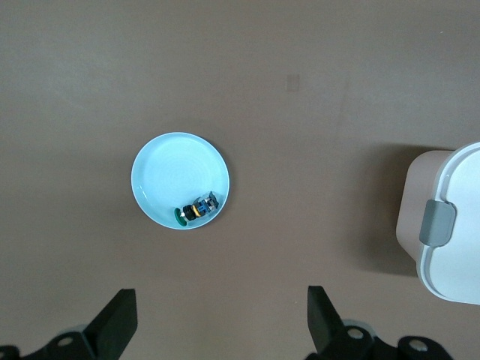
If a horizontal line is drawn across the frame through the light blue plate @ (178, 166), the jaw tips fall below it.
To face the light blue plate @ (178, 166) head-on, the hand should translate 4.4 in left and 2.3 in up.
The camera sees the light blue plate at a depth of 21.8 in.
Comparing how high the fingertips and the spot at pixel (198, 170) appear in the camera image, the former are lower.
